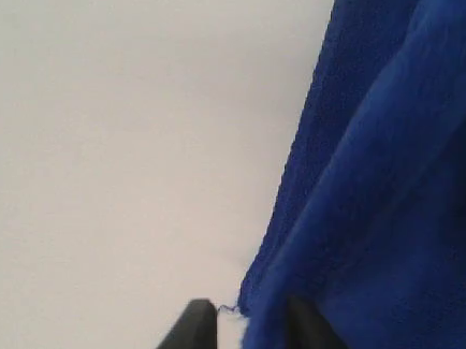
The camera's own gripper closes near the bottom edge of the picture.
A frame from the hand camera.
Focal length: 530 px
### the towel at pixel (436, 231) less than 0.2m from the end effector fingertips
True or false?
True

